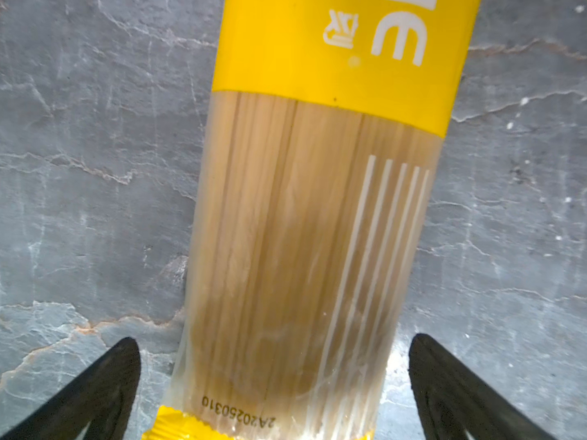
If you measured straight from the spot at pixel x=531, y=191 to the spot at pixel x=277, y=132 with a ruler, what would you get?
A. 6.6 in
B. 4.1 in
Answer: B.
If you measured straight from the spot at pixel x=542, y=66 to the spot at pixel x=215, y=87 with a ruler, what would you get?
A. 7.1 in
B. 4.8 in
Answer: B.
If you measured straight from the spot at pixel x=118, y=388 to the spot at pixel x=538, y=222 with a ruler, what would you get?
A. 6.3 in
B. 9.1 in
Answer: A.
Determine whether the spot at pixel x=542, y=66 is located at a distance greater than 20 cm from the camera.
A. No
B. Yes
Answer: A.
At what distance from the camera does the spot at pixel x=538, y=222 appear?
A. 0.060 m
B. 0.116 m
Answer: B.
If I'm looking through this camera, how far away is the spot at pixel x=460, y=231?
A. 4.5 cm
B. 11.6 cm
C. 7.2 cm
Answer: B.
